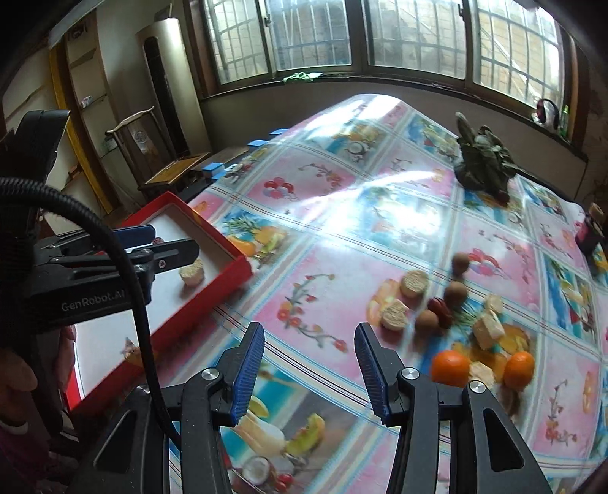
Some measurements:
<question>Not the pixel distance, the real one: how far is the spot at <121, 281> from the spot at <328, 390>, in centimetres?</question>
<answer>15.5</answer>
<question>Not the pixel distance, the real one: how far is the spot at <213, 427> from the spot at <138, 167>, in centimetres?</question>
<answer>183.0</answer>
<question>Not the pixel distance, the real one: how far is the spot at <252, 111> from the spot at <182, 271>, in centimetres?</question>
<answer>166.2</answer>
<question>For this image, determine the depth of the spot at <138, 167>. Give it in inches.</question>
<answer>48.4</answer>
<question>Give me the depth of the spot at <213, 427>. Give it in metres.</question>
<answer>0.054</answer>
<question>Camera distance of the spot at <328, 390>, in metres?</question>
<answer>0.161</answer>
